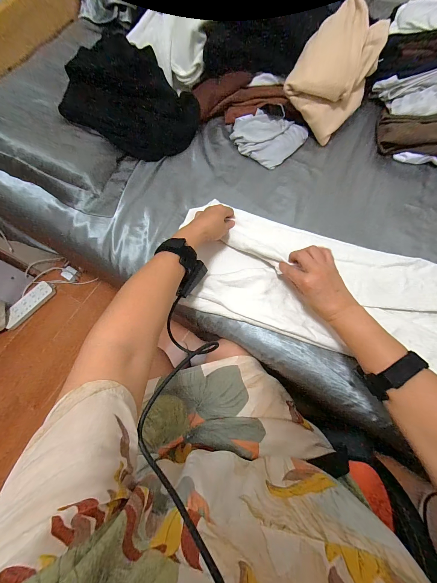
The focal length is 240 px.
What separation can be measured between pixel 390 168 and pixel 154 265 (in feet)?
1.953

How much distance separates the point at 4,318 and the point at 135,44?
3.527 feet

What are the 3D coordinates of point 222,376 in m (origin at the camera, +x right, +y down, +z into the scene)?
(0.006, 0.153, 0.441)

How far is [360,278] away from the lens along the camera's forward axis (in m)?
0.464

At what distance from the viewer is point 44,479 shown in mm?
163

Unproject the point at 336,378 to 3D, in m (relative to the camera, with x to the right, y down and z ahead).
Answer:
(0.200, 0.148, 0.416)

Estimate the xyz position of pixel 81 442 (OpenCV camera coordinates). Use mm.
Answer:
(-103, 114, 185)

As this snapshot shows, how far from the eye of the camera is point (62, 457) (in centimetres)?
17.3

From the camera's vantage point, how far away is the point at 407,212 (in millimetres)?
528

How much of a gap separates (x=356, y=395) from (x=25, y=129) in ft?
2.846

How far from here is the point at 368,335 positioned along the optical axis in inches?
13.35

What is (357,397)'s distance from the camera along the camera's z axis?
0.407m

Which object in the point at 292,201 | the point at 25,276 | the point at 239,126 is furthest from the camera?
the point at 25,276

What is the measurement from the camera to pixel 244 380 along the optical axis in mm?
430

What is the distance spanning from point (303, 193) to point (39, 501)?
1.995ft

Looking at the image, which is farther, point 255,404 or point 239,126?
point 239,126

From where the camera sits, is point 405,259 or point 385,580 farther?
point 405,259

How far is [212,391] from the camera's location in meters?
0.440

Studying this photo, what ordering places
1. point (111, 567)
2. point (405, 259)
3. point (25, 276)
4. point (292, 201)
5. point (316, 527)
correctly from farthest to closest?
point (25, 276), point (292, 201), point (405, 259), point (316, 527), point (111, 567)

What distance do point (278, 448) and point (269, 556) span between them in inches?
7.12

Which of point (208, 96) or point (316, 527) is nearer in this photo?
point (316, 527)

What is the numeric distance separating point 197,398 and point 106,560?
293 millimetres

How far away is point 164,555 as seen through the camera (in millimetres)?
176
